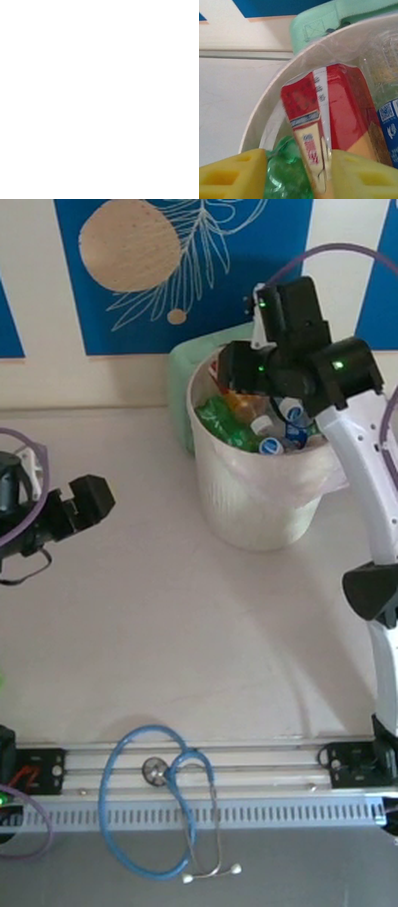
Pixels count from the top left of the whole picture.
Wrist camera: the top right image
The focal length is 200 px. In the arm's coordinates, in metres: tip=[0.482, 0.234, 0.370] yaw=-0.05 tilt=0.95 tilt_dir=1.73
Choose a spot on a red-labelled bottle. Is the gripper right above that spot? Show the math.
Red-labelled bottle: pixel (331, 113)
Spot straight below the gripper: (312, 164)
Error right in the image: about 0.016 m
Error up in the image: about 0.028 m
Image right, in the arm's axes = (cos(yaw), sin(yaw)) = (cos(-0.05), sin(-0.05)) = (0.999, -0.050)
Image up, in the arm's axes = (-sin(yaw), cos(yaw)) = (0.050, 0.999)
Move = error right * image right + error up * image up = 0.016 * (0.999, -0.050) + 0.028 * (0.050, 0.999) = (0.017, 0.027) m
New position = tip + move = (0.482, 0.234) + (0.017, 0.027) = (0.499, 0.261) m
Length of the move = sqrt(0.017^2 + 0.027^2) = 0.032 m
Lined up (within 0.02 m)? 0.032 >= 0.02, so no
